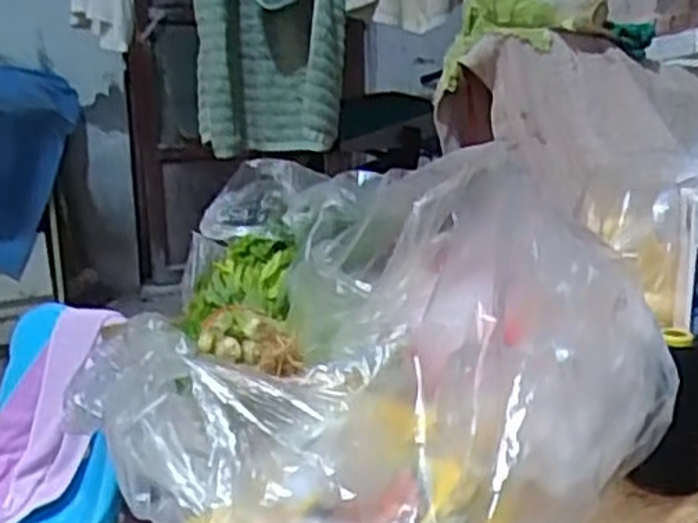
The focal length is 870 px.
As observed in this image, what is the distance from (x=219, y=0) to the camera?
5.684 feet

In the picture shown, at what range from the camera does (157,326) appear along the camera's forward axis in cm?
83.4

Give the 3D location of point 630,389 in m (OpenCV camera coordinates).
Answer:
(0.180, 0.082, 0.544)

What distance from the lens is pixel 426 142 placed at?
2.210m

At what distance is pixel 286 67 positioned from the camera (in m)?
1.833

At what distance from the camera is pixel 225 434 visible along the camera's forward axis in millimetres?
466

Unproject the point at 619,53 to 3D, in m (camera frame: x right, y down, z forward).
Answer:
(0.435, -0.336, 1.369)

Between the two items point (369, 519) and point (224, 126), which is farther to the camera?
point (224, 126)

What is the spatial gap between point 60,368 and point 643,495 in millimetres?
976

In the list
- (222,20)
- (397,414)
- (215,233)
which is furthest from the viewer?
(222,20)

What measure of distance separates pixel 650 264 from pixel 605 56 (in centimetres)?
71.8

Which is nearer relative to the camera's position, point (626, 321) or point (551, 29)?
point (626, 321)

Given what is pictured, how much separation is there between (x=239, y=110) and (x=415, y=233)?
1216mm

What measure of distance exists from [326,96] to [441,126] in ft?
0.958

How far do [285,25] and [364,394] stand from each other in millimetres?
1270

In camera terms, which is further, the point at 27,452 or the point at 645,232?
the point at 27,452

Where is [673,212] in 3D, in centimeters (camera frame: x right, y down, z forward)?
(25.0, -3.7, 65.5)

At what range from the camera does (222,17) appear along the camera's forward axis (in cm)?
174.3

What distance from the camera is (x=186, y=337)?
0.775 m

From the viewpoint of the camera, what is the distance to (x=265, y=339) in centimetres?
69.6

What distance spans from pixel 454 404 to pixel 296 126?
1.373m

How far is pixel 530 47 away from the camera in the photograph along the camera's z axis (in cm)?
138.7

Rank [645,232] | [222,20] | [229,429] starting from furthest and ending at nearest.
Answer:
[222,20], [645,232], [229,429]
